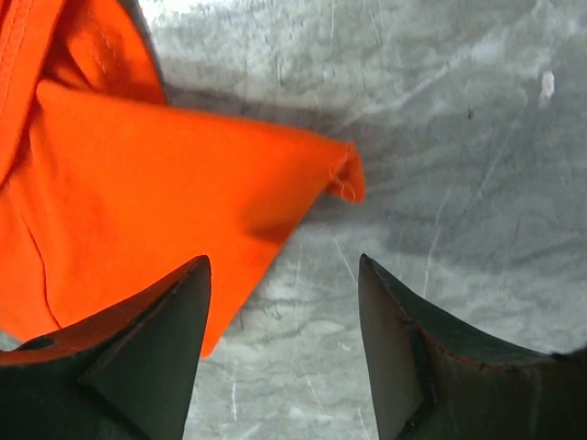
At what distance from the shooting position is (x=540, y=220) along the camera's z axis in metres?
0.138

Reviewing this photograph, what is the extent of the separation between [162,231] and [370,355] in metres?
0.093

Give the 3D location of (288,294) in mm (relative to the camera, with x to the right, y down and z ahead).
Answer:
(-2, 32, 184)

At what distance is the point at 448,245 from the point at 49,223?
160 millimetres

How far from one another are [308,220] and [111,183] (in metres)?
0.076

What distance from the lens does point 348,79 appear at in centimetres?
13.4

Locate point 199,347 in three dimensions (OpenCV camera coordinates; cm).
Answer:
(-2.9, 3.9, 13.3)

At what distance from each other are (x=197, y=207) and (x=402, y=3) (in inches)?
3.65

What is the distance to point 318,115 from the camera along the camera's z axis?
0.143 metres

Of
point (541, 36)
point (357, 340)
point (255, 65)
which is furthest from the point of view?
point (357, 340)

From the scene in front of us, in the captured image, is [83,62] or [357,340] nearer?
[83,62]

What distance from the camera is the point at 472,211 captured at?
14.3 centimetres

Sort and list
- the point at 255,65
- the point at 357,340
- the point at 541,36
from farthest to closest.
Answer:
the point at 357,340
the point at 255,65
the point at 541,36

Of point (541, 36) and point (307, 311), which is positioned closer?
point (541, 36)

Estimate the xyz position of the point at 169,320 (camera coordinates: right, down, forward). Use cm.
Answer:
(-3.0, 2.4, 10.3)

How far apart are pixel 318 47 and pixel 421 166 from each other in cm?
5.0

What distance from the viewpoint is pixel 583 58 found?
0.113 m

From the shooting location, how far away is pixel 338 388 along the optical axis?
0.203 meters

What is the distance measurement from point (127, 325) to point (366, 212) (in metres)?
0.093

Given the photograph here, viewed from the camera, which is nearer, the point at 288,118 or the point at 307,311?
the point at 288,118

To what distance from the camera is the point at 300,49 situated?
0.134 m

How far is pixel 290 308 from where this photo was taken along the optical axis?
0.615 ft

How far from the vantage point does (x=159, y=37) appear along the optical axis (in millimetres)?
145
